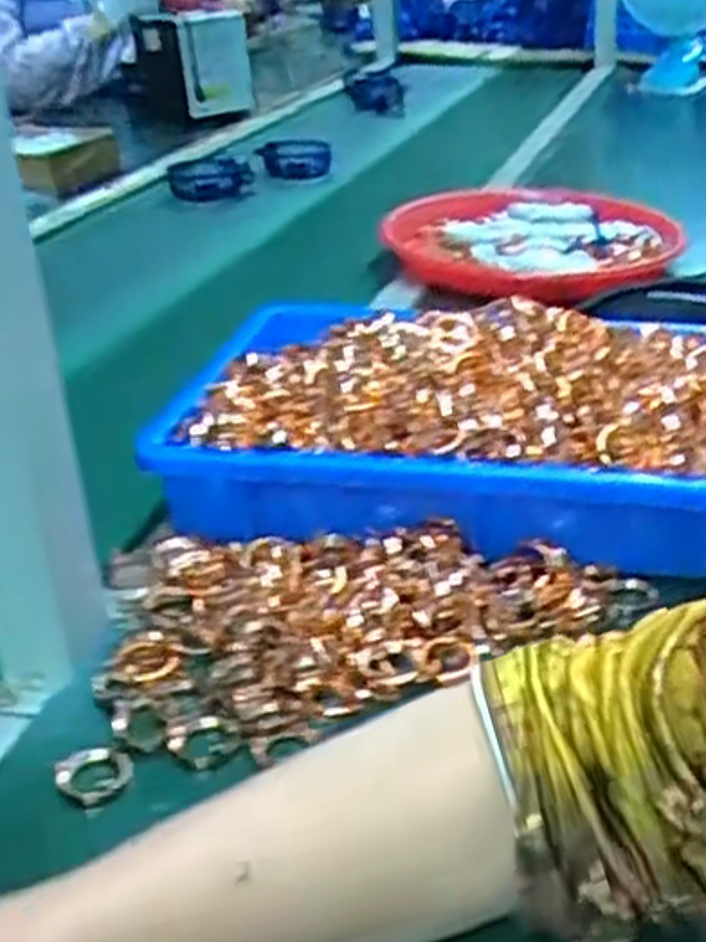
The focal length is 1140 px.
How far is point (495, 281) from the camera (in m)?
1.116
